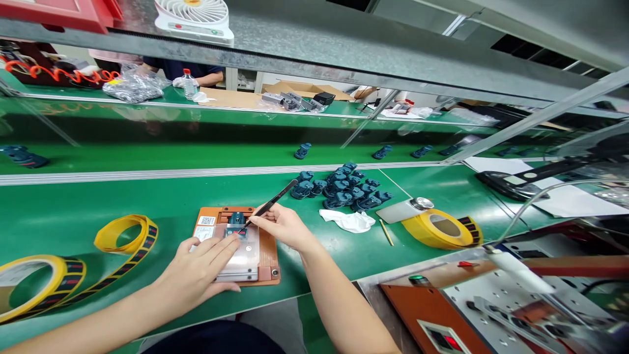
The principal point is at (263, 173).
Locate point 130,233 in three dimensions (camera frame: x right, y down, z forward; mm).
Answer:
(-292, 174, 342)

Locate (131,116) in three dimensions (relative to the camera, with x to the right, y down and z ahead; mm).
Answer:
(-1301, -751, 1536)

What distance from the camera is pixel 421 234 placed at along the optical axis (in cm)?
42.7

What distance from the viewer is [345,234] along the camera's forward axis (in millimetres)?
415

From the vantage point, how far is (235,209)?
0.366 metres

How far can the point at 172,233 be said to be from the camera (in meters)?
0.363

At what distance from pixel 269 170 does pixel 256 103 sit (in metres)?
0.739

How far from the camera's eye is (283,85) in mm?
1640

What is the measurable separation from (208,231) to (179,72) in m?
1.252

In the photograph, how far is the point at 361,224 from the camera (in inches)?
16.31

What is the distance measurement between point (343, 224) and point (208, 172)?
0.467m

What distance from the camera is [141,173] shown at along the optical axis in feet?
1.656

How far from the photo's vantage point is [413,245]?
0.426 meters

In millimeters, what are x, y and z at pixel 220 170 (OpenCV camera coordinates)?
(-156, -14, 570)

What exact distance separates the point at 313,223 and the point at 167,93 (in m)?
1.394

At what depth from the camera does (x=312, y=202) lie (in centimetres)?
48.3

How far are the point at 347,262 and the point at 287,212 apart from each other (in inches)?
10.36
